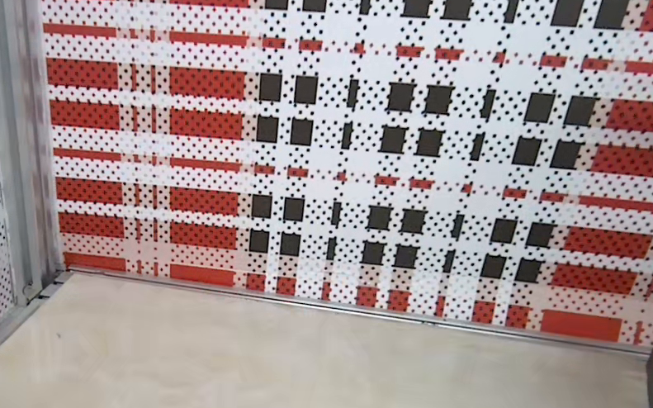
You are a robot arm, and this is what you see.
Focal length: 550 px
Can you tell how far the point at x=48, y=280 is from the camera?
~20.4 inches

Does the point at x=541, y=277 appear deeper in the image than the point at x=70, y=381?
Yep

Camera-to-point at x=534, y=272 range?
~21.7 inches

